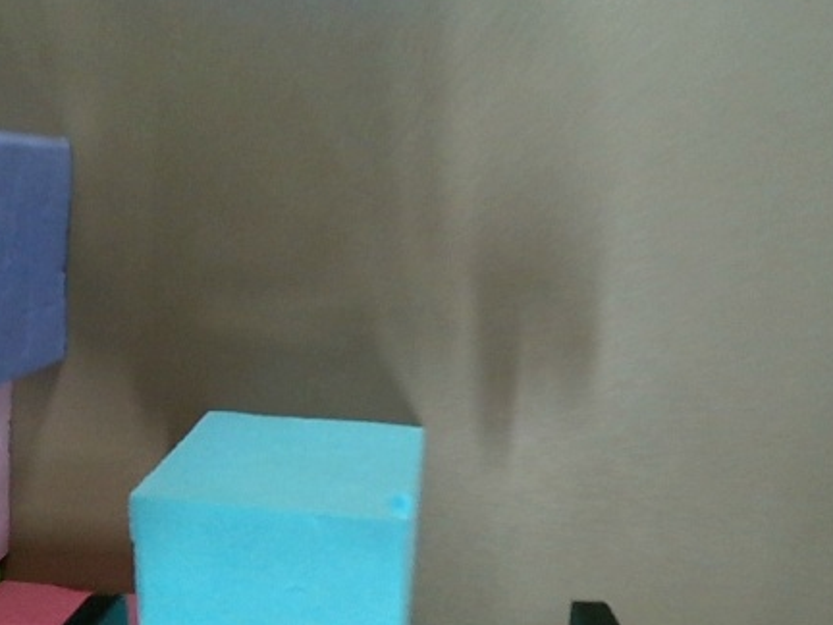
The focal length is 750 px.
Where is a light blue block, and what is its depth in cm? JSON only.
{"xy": [272, 523], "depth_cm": 14.6}
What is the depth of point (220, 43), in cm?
18.7
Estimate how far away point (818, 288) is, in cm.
19.1
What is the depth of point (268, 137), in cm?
19.2
